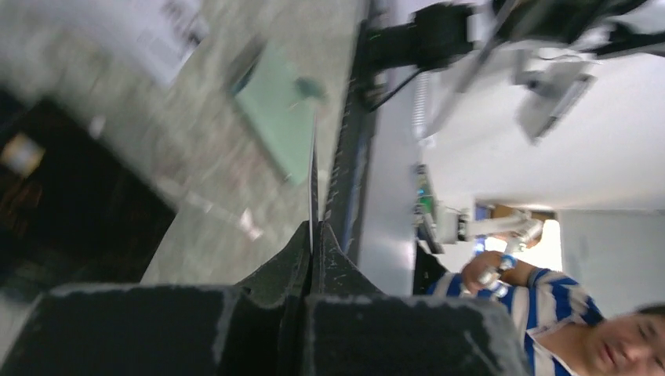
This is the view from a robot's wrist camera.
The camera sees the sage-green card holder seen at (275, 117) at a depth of 278 mm.
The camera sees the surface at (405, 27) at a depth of 506 mm.
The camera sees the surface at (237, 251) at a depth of 258 mm.
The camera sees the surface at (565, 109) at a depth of 698 mm.
